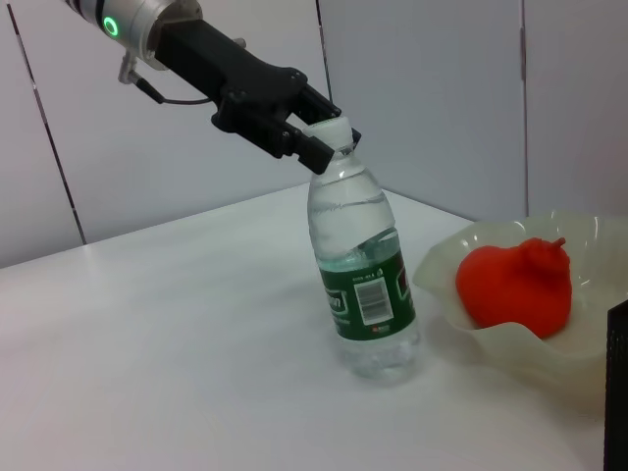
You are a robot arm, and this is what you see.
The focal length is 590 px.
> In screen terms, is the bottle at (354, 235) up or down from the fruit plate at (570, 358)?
up
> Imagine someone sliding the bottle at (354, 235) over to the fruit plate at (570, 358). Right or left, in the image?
right
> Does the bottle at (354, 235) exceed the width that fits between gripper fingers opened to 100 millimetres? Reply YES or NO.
NO
